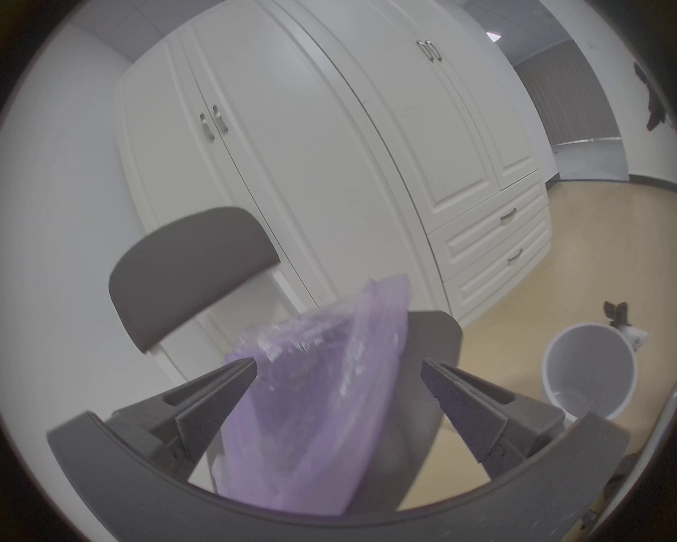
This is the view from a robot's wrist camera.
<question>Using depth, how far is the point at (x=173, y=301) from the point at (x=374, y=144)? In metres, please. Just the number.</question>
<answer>0.616</answer>
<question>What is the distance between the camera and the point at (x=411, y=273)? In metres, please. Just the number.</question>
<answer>0.554</answer>
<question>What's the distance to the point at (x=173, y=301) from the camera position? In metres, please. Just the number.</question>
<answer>0.278</answer>
